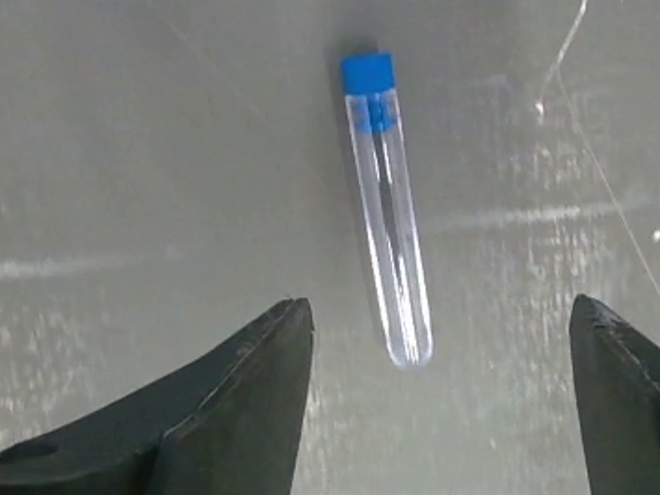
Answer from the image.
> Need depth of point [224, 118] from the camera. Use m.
Roughly 0.185m
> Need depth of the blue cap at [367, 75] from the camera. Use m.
Roughly 0.180m
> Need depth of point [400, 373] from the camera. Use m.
Roughly 0.208m
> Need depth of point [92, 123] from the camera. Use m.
Roughly 0.183m
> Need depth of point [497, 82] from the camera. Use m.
Roughly 0.187m
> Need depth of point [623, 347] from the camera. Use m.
Roughly 0.107m
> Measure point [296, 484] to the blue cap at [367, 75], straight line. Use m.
Roughly 0.118m
